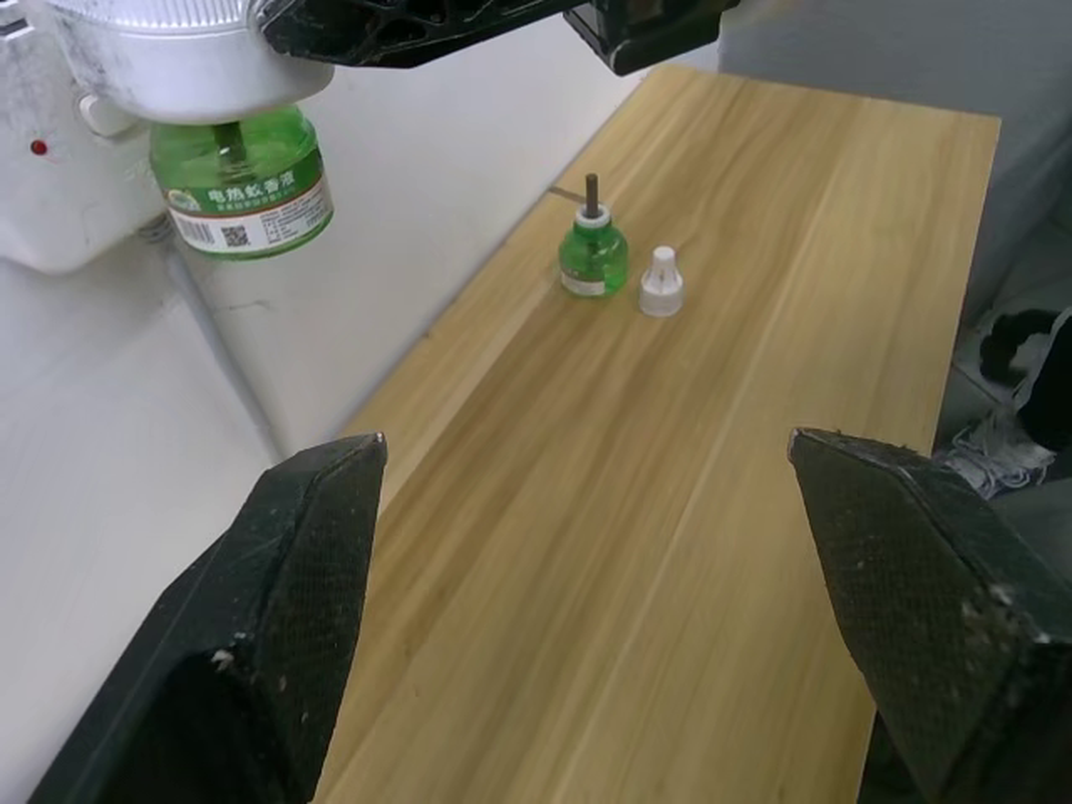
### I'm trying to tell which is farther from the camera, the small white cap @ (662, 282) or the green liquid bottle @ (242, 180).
The small white cap.

